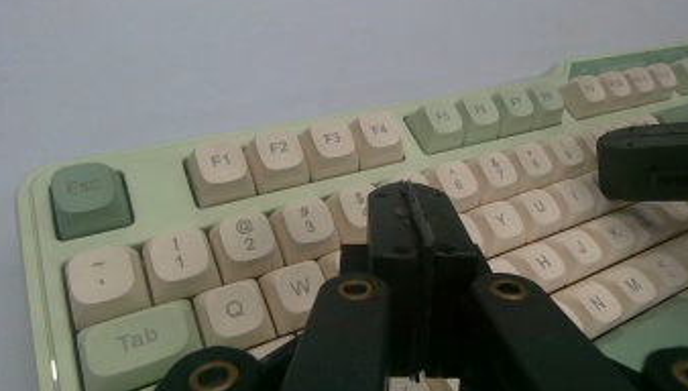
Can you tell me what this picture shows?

A black robotic gripper is positioned over a pale green keyboard with cream and green keys on a plain light surface.

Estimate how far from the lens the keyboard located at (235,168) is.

roughly 13.8 cm

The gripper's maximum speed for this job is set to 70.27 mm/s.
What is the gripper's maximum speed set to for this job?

70.27 mm/s

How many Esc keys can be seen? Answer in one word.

One

